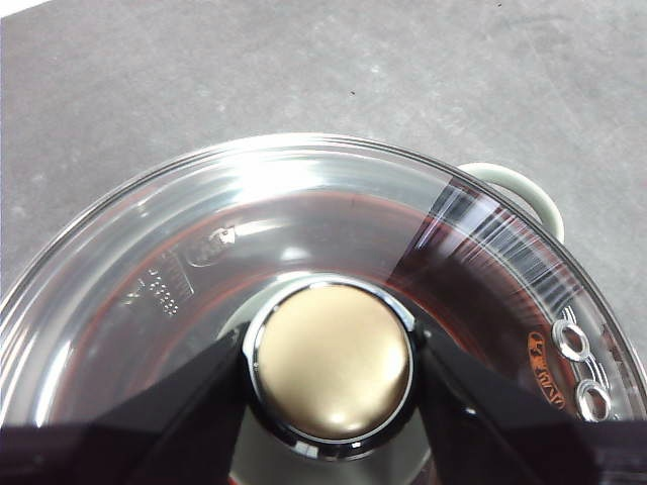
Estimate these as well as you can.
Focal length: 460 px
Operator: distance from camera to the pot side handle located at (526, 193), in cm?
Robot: Roughly 24.4 cm.
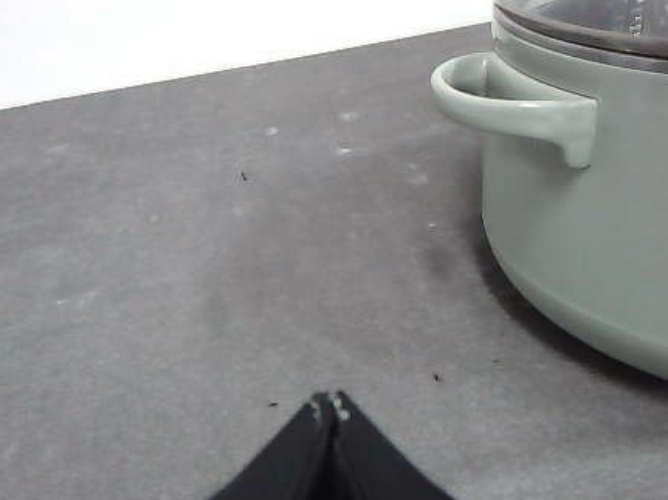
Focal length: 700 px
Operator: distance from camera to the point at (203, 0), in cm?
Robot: Roughly 72.7 cm.
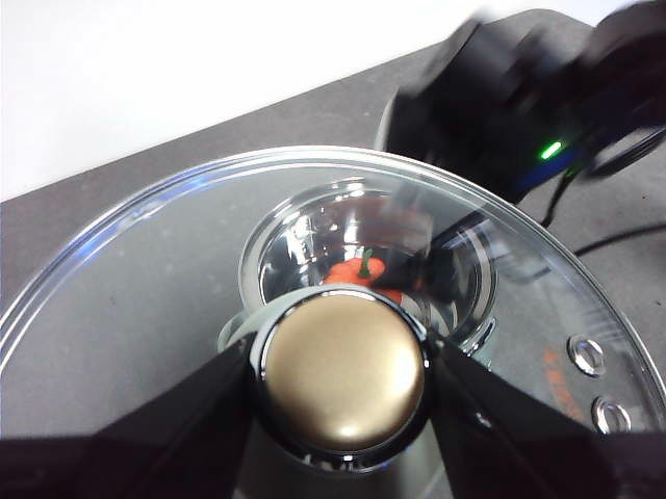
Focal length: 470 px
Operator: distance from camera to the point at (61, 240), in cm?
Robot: Roughly 67.9 cm.
